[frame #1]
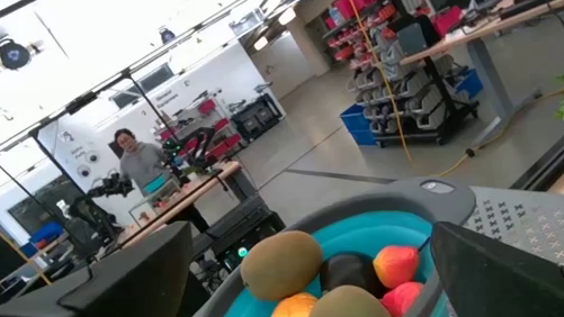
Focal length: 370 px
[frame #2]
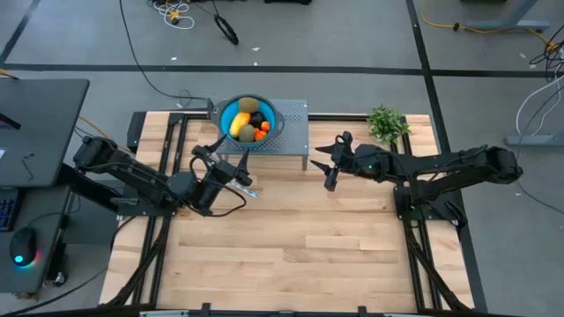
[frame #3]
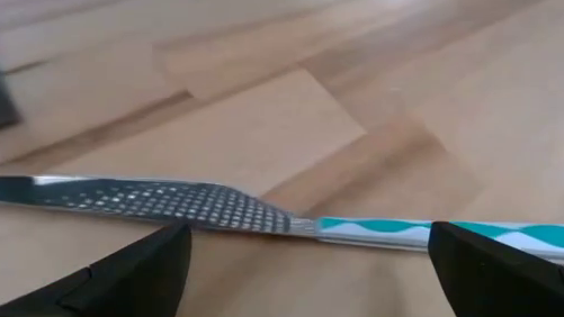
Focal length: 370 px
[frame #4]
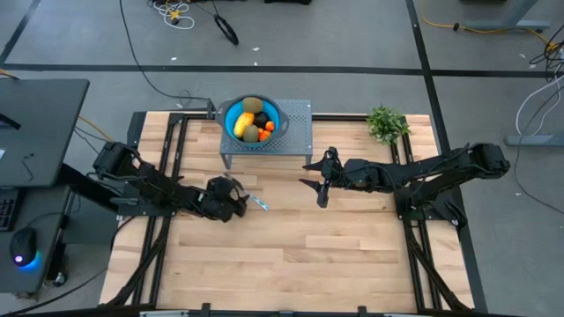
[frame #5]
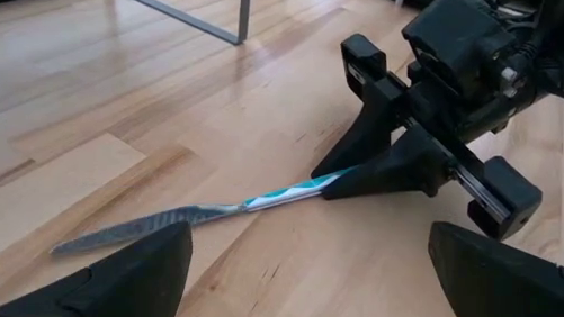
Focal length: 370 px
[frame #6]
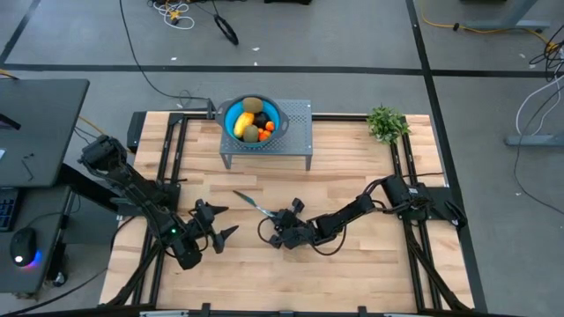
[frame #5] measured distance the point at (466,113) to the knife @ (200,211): 0.19 m
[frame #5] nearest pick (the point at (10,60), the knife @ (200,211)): the knife @ (200,211)
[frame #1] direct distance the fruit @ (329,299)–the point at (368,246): 0.09 m
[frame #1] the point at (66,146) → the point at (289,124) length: 2.77 m
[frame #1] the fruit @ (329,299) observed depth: 0.22 m
